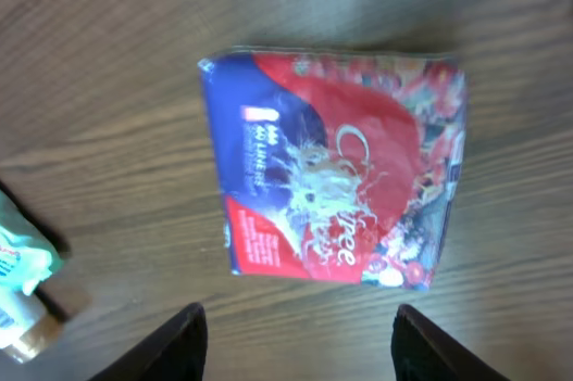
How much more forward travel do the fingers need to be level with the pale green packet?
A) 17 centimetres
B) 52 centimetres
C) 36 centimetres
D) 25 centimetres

A

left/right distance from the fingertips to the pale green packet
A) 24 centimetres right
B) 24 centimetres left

B

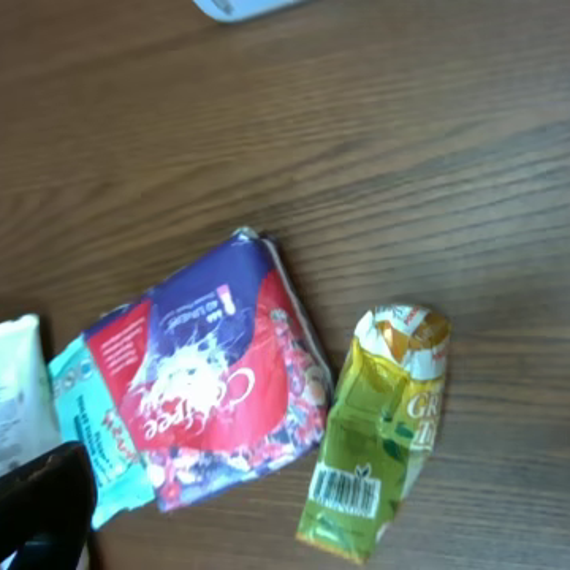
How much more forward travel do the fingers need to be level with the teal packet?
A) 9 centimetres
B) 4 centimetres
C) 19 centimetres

C

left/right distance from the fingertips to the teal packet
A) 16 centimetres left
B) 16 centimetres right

A

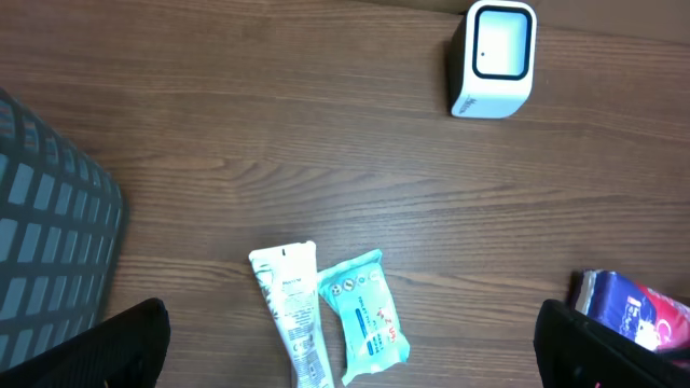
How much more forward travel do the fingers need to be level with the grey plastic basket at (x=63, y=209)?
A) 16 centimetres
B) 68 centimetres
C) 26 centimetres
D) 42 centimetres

A

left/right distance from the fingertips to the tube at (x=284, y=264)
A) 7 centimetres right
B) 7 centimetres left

B

